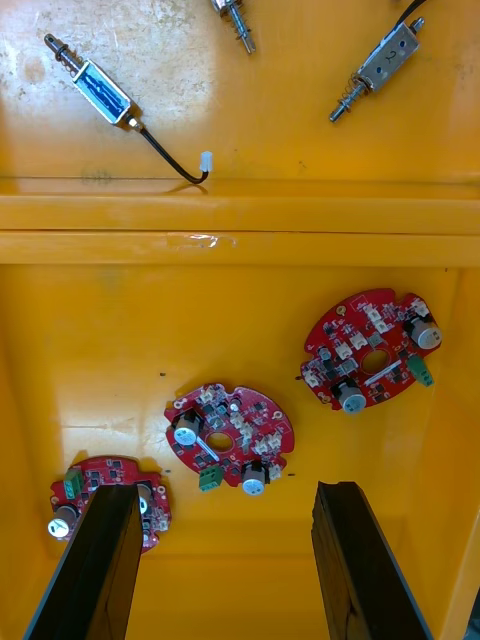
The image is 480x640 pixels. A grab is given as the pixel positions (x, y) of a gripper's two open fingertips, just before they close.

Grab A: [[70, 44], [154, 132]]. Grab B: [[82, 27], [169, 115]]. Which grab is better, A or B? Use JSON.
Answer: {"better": "A", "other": "slips"}

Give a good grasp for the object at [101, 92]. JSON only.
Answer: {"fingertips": [[85, 122], [132, 68]]}

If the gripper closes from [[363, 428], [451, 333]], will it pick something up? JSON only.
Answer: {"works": false, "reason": "off_balance"}

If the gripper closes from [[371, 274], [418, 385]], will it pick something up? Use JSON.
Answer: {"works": true}

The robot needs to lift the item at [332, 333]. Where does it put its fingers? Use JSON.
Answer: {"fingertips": [[373, 273], [415, 386]]}

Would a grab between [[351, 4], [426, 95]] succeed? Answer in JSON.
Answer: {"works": true}

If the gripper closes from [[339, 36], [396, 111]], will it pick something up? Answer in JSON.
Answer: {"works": true}

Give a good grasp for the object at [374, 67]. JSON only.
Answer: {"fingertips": [[340, 53], [387, 107]]}

